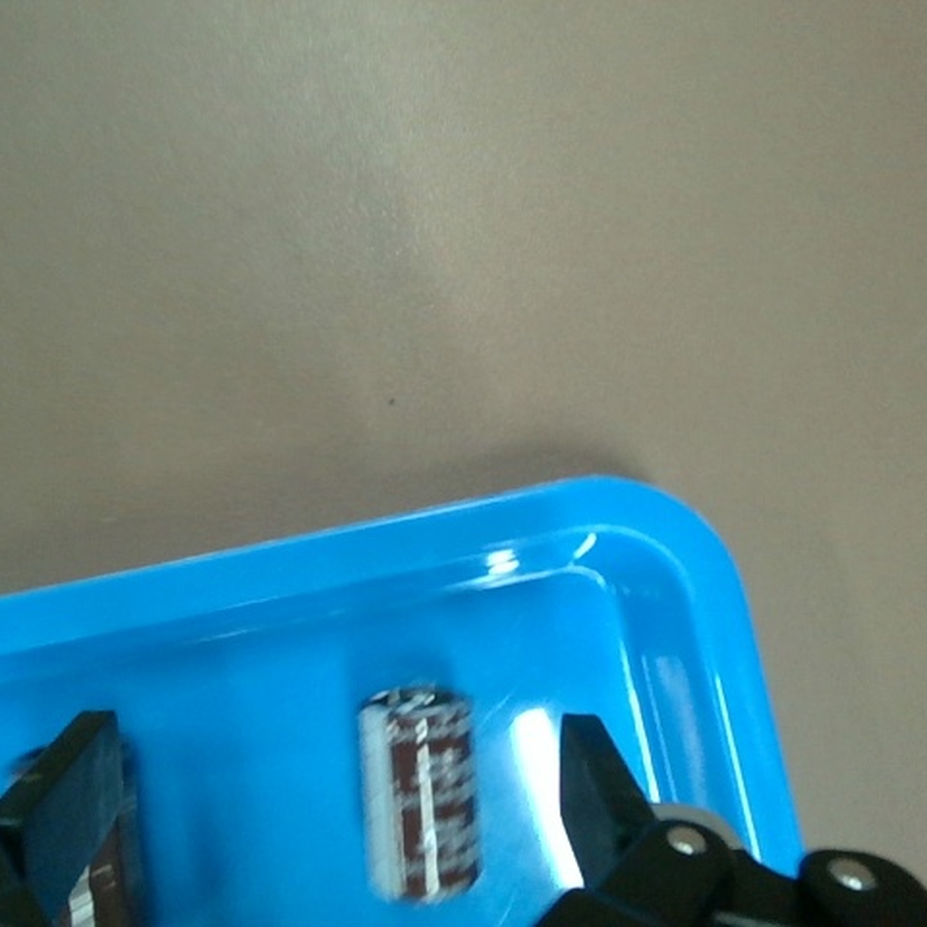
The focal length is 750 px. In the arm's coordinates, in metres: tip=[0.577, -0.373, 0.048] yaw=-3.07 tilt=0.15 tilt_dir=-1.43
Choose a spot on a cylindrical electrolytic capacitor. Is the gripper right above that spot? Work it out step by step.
Cylindrical electrolytic capacitor: at (421, 790)
Spot straight below the gripper: (353, 700)
Error right in the picture ≈ 0.018 m
Error up in the picture ≈ -0.014 m
Picture right, in the arm's axes = (cos(yaw), sin(yaw)) = (cos(-3.07), sin(-3.07)) = (-0.997, -0.072)
Picture up, in the arm's axes = (-sin(yaw), cos(yaw)) = (0.072, -0.997)
Move = error right × picture right + error up × picture up = 0.018 × (-0.997, -0.072) + (-0.014) × (0.072, -0.997) = (-0.019, 0.013) m
Target = tip + move = (0.577, -0.373) + (-0.019, 0.013) = (0.558, -0.360) m
Distance to move = √((-0.019)² + 0.013²) = 0.023 m
Lined up (within 0.02 m)? 0.023 ≥ 0.02, so no
